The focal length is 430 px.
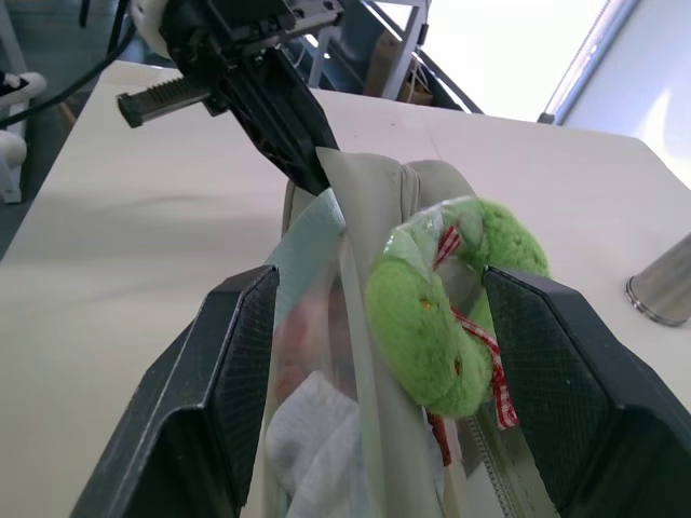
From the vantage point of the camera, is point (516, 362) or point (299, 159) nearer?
point (516, 362)

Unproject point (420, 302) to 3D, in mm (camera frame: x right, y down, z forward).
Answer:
(19, 11, 100)

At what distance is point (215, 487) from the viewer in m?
0.06

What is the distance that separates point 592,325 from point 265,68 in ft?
0.55

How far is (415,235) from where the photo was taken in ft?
0.36

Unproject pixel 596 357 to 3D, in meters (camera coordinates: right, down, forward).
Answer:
(0.038, 0.015, 0.063)

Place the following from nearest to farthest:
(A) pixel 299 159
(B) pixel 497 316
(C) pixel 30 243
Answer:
(B) pixel 497 316 → (A) pixel 299 159 → (C) pixel 30 243

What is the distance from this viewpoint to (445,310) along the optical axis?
10.2 centimetres

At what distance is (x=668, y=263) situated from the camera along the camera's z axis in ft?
1.27

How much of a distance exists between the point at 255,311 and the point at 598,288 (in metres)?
0.44

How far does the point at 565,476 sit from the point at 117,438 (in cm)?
6.7

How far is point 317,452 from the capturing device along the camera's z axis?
7.43 inches

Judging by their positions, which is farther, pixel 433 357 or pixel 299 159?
pixel 299 159

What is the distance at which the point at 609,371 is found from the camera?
0.199 ft

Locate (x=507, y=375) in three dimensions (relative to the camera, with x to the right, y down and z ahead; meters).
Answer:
(0.035, 0.024, 0.088)

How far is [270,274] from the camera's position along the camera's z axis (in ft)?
0.31

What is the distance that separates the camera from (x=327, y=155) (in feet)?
0.54

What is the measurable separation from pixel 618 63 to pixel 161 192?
3.436 ft

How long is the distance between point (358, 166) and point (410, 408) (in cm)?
8.9

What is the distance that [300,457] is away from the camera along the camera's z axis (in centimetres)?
20.0

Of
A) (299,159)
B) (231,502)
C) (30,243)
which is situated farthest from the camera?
(30,243)

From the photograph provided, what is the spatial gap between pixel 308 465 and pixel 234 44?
18.6cm

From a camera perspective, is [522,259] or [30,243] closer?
[522,259]
